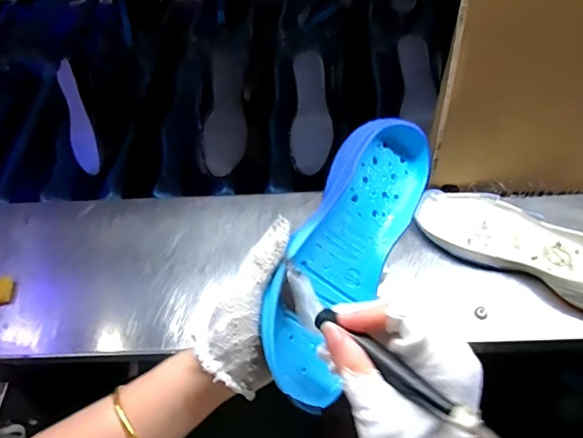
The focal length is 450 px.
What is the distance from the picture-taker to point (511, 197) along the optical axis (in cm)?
65.5

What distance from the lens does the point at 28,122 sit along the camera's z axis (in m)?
0.932

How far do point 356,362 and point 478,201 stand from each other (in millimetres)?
457

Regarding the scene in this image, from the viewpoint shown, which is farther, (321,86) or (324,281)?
(321,86)

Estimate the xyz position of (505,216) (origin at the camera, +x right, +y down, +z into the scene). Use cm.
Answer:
(30.1, -0.4, 61.8)

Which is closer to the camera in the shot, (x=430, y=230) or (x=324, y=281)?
(x=324, y=281)

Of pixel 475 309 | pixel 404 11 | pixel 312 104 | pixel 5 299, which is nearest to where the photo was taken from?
pixel 475 309

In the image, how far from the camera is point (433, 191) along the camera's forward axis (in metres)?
0.655

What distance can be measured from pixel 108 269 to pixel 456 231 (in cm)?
49.4

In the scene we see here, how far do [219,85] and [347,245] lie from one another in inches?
20.80

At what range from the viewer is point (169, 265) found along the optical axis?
65.7 cm

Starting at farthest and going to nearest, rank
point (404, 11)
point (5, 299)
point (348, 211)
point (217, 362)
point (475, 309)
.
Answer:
1. point (404, 11)
2. point (5, 299)
3. point (475, 309)
4. point (348, 211)
5. point (217, 362)

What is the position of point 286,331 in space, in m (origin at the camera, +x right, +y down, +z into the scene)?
(-0.003, 0.083, 0.333)

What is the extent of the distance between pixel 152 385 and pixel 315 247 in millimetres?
158

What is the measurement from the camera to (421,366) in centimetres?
24.8

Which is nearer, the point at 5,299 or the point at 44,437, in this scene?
the point at 44,437

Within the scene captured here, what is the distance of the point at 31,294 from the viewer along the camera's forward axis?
65.7 centimetres

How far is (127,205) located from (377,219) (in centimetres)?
47.2

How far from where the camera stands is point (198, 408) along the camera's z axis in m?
0.345

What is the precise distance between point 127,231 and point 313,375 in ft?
1.492

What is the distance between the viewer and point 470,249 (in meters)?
0.596

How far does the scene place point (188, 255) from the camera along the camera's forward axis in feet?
2.171

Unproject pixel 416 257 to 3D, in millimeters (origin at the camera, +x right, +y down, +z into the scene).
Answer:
(176, 53, 623)
